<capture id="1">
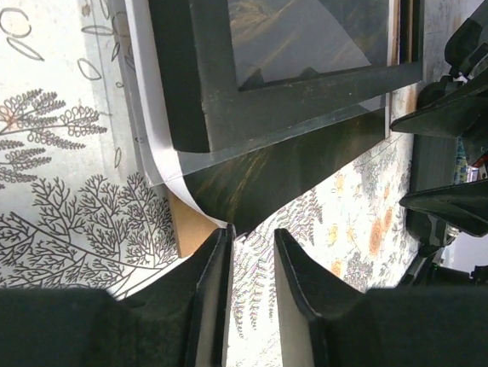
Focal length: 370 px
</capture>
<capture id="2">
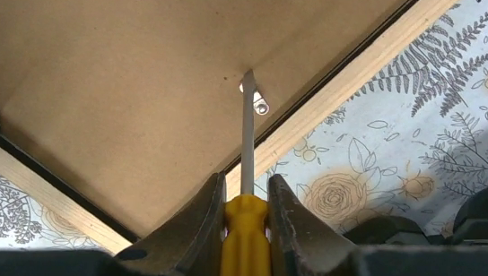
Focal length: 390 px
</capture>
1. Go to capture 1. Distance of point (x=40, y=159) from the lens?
11.7 centimeters
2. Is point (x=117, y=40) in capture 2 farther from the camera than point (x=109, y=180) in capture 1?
yes
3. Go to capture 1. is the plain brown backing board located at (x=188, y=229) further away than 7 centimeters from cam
yes
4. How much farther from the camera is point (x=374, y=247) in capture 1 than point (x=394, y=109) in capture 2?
16.0 centimeters
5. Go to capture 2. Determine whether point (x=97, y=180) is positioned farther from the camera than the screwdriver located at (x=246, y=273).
yes
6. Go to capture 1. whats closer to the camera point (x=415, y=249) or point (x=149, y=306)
point (x=149, y=306)
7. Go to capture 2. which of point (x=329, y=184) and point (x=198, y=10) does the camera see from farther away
point (x=329, y=184)
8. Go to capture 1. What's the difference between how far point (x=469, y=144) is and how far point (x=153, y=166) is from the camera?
21.7 centimeters
